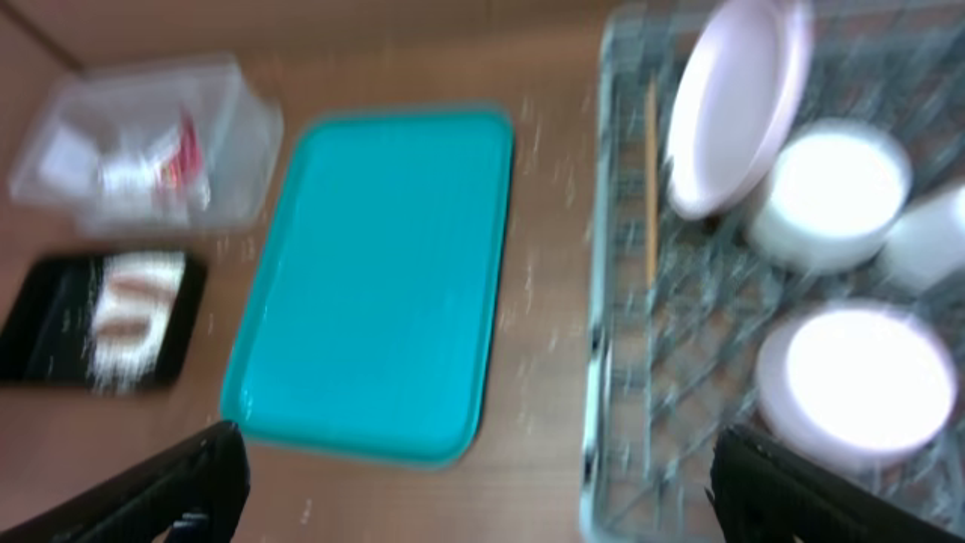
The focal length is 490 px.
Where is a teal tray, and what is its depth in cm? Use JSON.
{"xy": [356, 377], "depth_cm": 53.0}
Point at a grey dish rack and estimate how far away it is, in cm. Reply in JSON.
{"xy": [679, 332], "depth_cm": 45.8}
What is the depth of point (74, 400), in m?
0.623
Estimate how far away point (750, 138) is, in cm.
38.7
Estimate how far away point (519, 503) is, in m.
0.441
